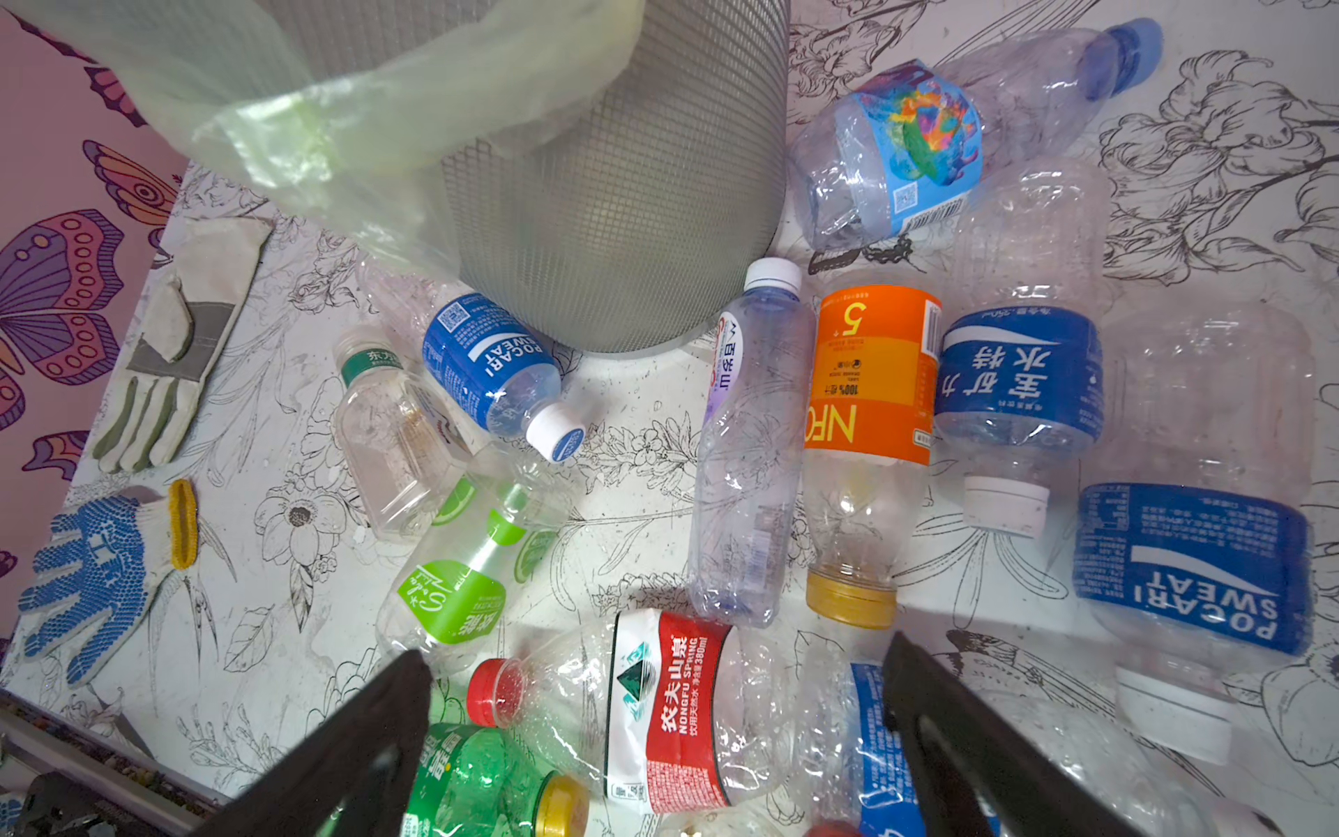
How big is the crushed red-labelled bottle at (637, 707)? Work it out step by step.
Real size ~ 17.2 cm
Edge pixels: (473, 674), (792, 739)
Apparent size = sqrt((792 - 473)**2 + (739 - 674)**2) = 326 px
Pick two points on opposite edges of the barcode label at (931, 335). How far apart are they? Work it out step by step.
Real size ~ 2.4 cm
Edge pixels: (930, 356), (934, 302)
Apparent size = sqrt((934 - 930)**2 + (356 - 302)**2) = 54 px
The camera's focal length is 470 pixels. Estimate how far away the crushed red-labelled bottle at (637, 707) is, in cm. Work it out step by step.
Distance = focal length * real size / apparent size = 470 * 17.2 / 326 = 24.8 cm
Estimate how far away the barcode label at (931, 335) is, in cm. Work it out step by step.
Distance = focal length * real size / apparent size = 470 * 2.4 / 54 = 20.9 cm
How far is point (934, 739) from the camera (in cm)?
8.1
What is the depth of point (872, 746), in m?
0.184
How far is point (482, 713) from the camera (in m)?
0.258
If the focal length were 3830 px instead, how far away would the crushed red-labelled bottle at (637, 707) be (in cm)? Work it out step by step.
Distance = focal length * real size / apparent size = 3830 * 17.2 / 326 = 202.1 cm
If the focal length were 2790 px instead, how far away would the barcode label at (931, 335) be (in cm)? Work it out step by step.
Distance = focal length * real size / apparent size = 2790 * 2.4 / 54 = 124.0 cm
